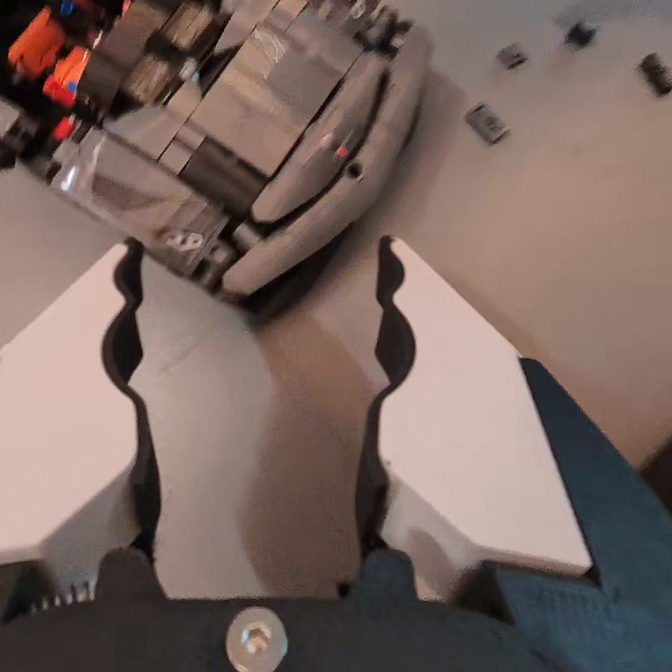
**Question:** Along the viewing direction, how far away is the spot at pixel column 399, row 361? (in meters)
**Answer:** 0.100 m

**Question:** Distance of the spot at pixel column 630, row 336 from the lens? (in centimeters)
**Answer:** 19.6 cm

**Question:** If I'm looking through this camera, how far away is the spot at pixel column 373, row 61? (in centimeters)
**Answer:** 15.8 cm

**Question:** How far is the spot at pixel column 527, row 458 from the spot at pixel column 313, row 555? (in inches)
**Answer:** 4.9 in

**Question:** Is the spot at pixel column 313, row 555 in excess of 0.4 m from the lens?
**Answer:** no

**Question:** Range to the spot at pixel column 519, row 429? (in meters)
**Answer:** 0.083 m

